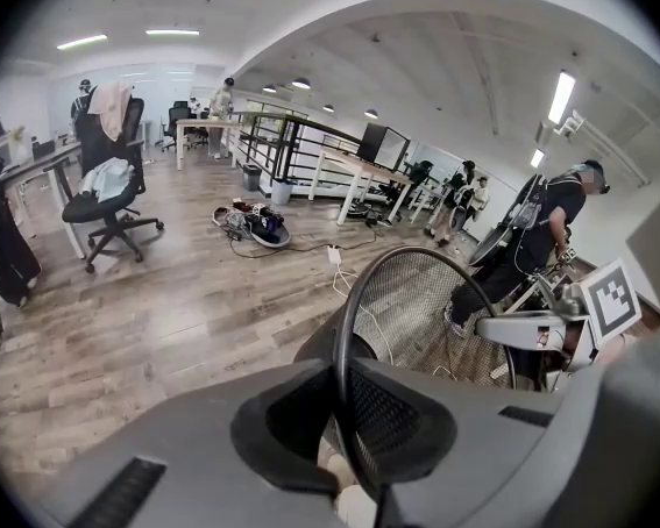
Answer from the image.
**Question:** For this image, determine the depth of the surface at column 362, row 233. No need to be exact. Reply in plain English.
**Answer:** The surface at column 362, row 233 is at a depth of 2.2 m.

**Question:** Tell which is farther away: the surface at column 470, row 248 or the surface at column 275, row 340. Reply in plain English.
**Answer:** Depth comparison of the surface at column 470, row 248 and the surface at column 275, row 340: the farther is the surface at column 470, row 248.

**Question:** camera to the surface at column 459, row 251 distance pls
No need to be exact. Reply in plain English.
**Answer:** The camera is separated from the surface at column 459, row 251 by 3.1 m.

